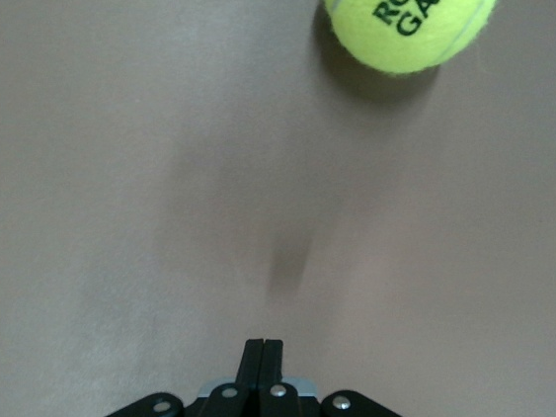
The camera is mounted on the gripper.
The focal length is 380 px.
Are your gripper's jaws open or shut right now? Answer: My gripper's jaws are shut, with the tips together.
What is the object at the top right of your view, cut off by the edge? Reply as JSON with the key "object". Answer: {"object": "tennis ball"}
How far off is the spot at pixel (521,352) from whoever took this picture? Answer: That's 22.7 centimetres.
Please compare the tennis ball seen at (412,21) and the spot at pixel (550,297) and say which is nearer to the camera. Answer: Should be the tennis ball seen at (412,21).
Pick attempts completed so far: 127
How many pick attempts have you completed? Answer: I have completed 127 pick attempts so far.
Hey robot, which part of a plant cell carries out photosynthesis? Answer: The chloroplast
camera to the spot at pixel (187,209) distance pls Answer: 19.0 centimetres or so.
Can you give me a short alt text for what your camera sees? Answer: Tennis ball beyond a black gripper
